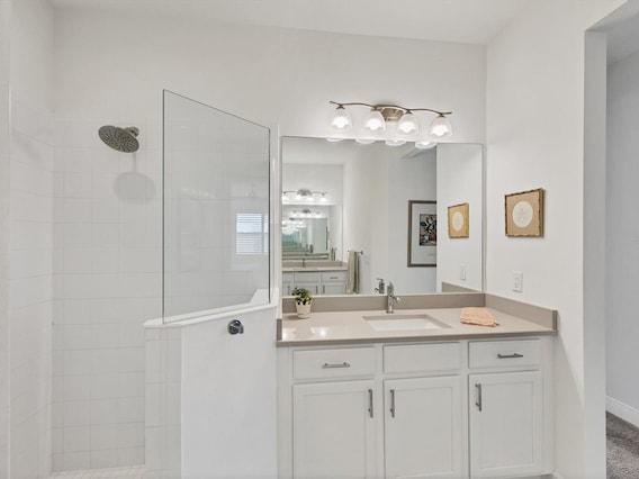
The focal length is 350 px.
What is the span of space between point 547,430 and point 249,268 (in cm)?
181

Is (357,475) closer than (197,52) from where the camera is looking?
Yes

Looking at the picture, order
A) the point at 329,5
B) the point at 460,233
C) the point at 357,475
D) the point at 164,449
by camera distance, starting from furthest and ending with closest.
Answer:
the point at 460,233
the point at 329,5
the point at 357,475
the point at 164,449

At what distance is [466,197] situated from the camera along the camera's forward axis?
2510 mm

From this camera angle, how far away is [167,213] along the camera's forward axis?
1.50 meters

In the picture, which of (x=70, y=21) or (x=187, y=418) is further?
(x=70, y=21)

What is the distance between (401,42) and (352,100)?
0.53m

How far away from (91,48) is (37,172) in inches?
33.0

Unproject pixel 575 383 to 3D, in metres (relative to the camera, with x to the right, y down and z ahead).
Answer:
(1.29, 0.73, 1.77)

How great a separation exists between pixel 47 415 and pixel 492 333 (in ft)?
8.44

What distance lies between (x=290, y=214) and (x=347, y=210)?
1.42ft

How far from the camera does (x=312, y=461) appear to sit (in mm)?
1738

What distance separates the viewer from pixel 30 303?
1878mm

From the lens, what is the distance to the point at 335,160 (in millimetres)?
2460

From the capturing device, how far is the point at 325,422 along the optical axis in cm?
175

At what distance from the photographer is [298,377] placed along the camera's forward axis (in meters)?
1.74

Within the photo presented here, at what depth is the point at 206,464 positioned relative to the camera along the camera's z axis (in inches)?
60.4

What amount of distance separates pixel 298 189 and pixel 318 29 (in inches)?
41.6

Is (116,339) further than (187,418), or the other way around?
(116,339)

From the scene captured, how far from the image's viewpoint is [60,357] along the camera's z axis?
2071mm

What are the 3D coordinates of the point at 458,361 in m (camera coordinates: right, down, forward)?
(0.73, 0.64, 1.84)

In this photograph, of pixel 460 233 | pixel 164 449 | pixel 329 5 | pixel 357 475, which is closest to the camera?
pixel 164 449

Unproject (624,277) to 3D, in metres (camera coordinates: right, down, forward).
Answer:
(2.17, 0.27, 2.50)
